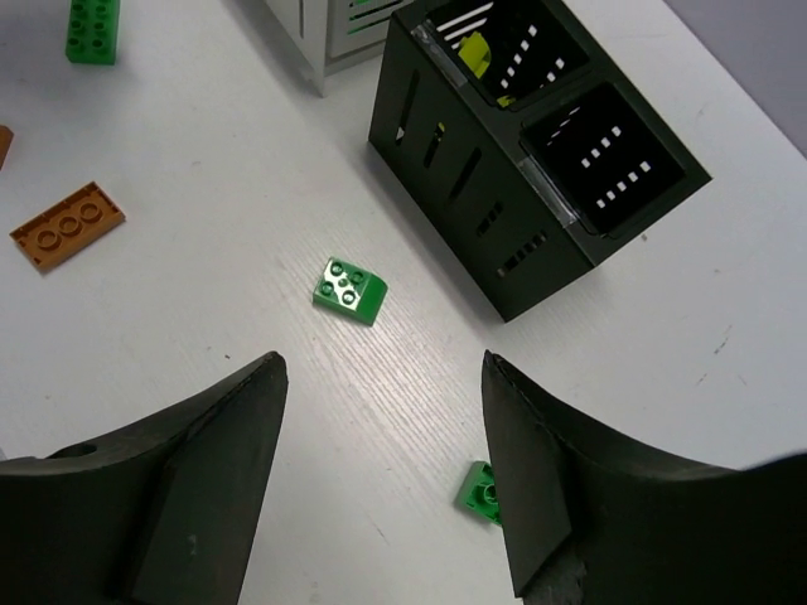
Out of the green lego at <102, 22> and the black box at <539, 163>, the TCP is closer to the black box.
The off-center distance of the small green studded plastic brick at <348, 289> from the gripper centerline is 0.034m to the left.
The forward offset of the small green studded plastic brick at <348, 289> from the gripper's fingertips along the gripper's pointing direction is 0.152m.
